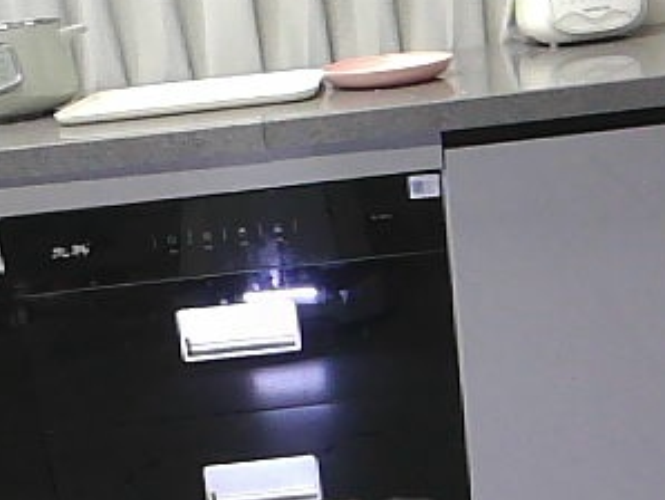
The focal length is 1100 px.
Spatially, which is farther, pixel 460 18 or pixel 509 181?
pixel 460 18

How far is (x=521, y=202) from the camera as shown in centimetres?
145.4

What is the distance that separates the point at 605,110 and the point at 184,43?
909 millimetres

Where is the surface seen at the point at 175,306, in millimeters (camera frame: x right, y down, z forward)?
(-213, 78, 1512)

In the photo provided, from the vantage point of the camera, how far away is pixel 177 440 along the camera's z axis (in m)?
1.568

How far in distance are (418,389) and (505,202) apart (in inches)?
11.51

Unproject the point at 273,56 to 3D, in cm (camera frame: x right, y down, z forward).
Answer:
(-10.8, -35.4, 206.4)

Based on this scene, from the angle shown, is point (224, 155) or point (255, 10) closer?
point (224, 155)

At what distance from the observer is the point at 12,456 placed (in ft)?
5.169

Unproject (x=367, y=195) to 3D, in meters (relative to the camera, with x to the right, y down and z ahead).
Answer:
(0.046, -0.072, 1.462)

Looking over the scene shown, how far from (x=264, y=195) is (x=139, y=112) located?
244 millimetres

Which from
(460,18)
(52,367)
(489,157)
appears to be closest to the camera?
(489,157)

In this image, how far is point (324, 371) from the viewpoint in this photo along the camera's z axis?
1534 mm

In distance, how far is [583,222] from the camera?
145.8 cm

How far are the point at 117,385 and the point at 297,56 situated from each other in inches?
30.64

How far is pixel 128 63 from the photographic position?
2078 mm

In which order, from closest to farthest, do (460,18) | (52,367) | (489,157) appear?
(489,157)
(52,367)
(460,18)

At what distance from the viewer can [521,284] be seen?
1.487 m

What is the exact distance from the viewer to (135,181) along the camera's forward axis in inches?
57.54

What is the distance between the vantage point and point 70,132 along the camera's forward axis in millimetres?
1519

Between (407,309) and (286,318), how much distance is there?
165mm

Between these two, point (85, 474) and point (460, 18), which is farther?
point (460, 18)

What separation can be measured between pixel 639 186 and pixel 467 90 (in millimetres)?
260
